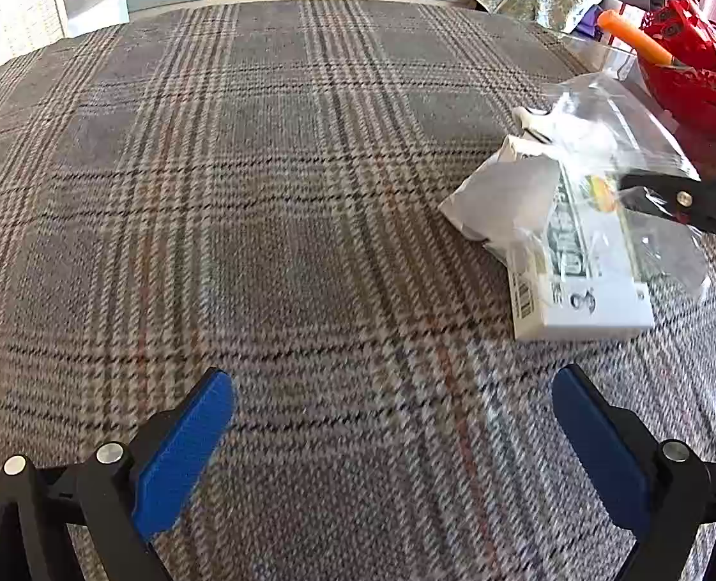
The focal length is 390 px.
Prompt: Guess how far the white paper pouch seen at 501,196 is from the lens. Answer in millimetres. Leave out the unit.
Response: 158

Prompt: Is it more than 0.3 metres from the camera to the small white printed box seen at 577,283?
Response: No.

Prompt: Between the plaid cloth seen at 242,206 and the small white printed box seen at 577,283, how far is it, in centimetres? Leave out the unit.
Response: 15.3

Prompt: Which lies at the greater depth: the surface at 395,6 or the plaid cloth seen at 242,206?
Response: surface at 395,6

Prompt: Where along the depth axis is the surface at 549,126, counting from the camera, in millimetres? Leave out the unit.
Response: 180

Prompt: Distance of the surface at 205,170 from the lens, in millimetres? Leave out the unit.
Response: 187

